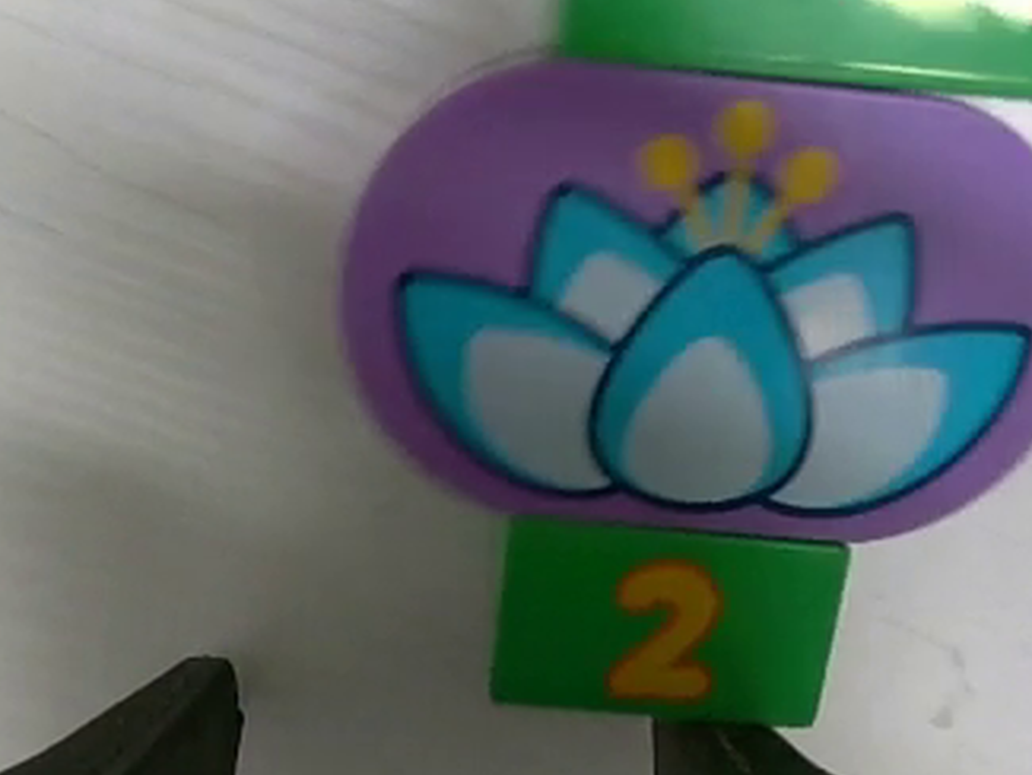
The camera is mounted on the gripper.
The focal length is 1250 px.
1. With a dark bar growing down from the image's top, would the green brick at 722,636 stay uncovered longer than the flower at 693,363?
yes
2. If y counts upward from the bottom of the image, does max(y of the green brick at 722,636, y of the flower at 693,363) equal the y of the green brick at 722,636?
no
